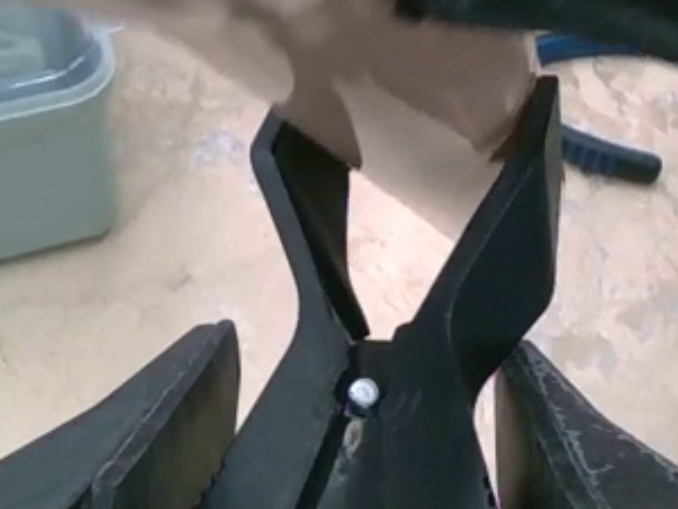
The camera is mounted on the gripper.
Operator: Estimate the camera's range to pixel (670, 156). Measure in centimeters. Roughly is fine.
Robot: 51 centimeters, roughly.
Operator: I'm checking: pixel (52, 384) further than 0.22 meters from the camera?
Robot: yes
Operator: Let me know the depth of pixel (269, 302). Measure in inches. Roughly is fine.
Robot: That's 18 inches.
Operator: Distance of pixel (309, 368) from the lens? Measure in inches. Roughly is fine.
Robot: Maybe 5 inches.
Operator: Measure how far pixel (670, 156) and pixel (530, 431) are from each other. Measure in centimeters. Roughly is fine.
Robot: The distance is about 44 centimeters.
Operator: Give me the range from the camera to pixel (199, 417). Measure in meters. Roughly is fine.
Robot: It's roughly 0.12 meters from the lens.
